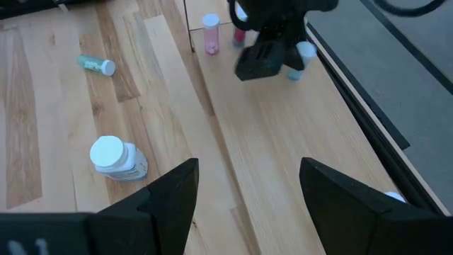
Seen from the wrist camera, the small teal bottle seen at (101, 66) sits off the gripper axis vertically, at 0.018 m up.
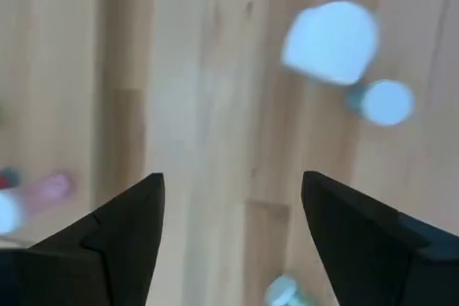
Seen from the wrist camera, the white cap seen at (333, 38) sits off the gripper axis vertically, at 0.044 m up.
